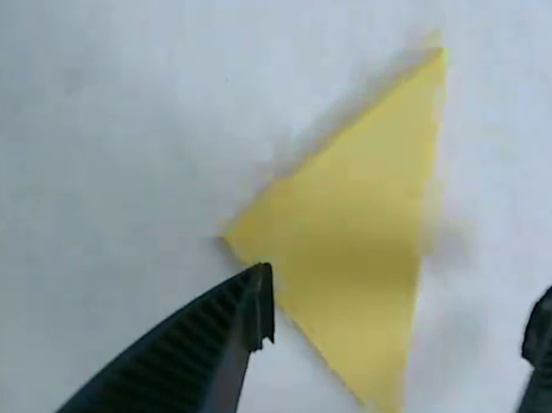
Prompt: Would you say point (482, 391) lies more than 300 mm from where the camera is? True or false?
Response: false

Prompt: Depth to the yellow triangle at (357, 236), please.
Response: 148 mm

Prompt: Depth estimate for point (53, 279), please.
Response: 159 mm

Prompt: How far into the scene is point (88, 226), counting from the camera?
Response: 154 mm

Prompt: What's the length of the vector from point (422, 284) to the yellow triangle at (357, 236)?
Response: 24 mm

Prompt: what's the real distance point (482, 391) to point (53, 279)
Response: 128 mm

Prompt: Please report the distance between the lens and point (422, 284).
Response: 152 mm

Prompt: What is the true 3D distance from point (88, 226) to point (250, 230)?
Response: 46 mm

